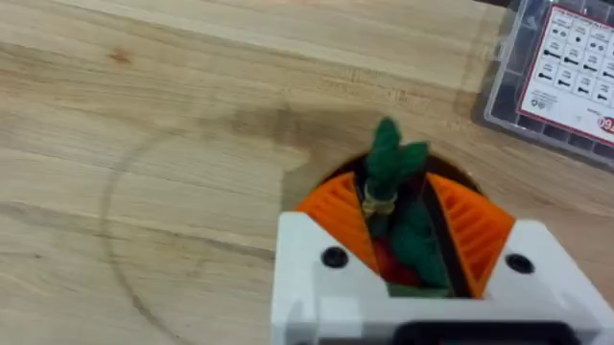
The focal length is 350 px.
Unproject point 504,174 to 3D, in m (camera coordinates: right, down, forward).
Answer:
(0.192, -0.001, 0.335)

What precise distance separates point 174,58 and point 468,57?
28.0 cm

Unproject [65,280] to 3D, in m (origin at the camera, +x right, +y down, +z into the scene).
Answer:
(-0.211, 0.093, 0.309)

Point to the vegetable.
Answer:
[398, 182]

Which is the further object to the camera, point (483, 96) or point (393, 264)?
point (483, 96)

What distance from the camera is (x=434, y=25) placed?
33.7 centimetres

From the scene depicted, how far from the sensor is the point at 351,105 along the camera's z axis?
330 mm

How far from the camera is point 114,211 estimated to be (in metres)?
0.314

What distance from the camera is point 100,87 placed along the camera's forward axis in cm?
31.8

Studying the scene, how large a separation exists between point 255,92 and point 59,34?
0.608 feet

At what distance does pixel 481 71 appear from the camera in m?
0.338

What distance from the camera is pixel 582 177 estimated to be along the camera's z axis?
1.113ft

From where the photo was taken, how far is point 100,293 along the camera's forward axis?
311mm

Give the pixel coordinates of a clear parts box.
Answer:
[561, 71]

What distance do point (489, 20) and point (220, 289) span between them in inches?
14.28

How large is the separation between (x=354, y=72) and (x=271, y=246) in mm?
182

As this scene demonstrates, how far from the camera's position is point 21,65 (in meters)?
0.315

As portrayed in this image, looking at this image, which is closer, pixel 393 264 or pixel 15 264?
pixel 393 264

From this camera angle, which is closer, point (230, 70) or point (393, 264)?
point (393, 264)
